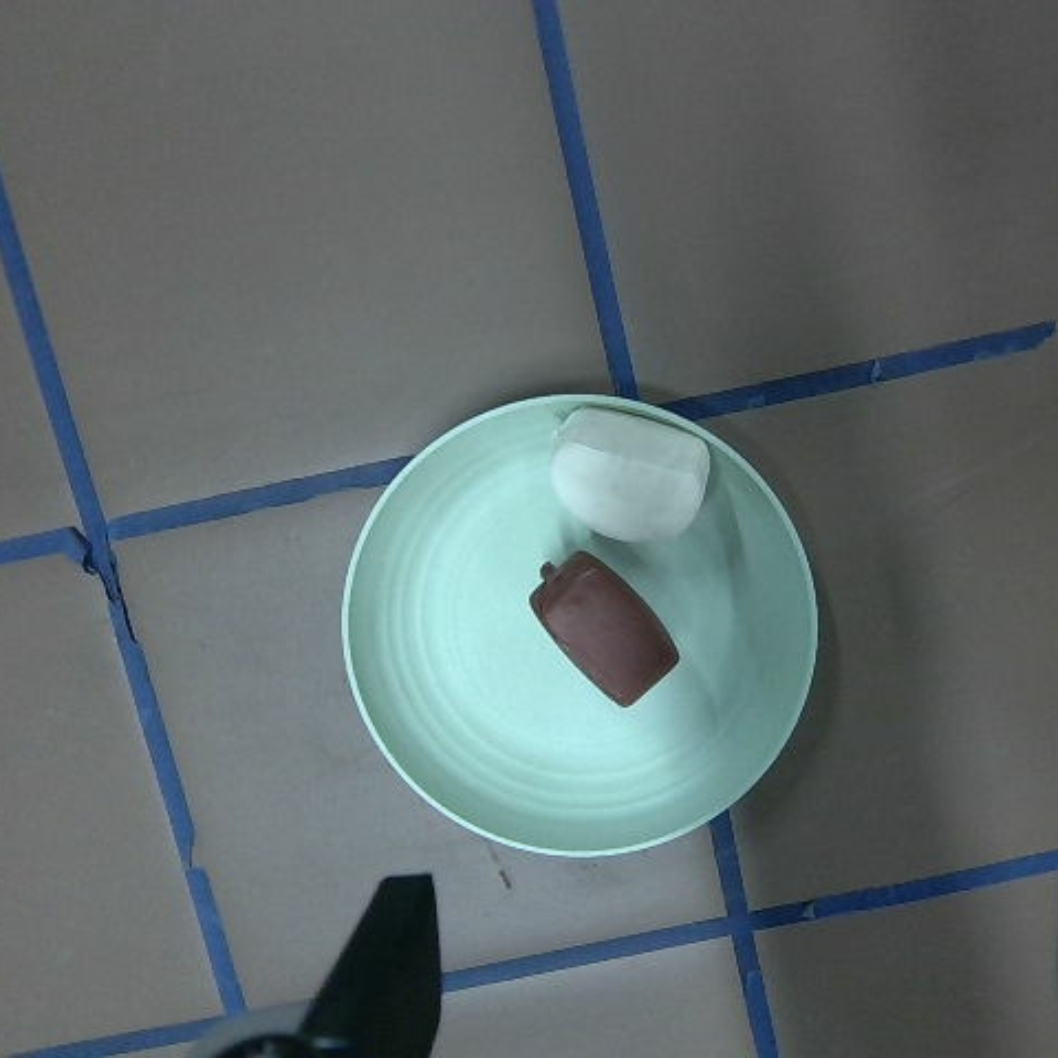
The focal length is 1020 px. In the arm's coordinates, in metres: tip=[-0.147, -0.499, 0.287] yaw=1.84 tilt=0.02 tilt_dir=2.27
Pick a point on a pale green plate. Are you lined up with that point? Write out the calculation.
Pale green plate: at (477, 710)
Going straight down, the gripper lands at: (682, 595)
Error right in the image: about -0.093 m
Error up in the image: about -0.050 m
Image right, in the arm's axes = (cos(yaw), sin(yaw)) = (cos(1.84), sin(1.84)) = (-0.266, 0.964)
Image up, in the arm's axes = (-sin(yaw), cos(yaw)) = (-0.964, -0.266)
Move = error right * image right + error up * image up = -0.093 * (-0.266, 0.964) + (-0.050) * (-0.964, -0.266) = (0.073, -0.076) m
New position = tip + move = (-0.147, -0.499) + (0.073, -0.076) = (-0.074, -0.575) m
Length of the move = sqrt(0.073^2 + (-0.076)^2) = 0.105 m
Lined up (within 0.02 m)? 0.105 >= 0.02, so no
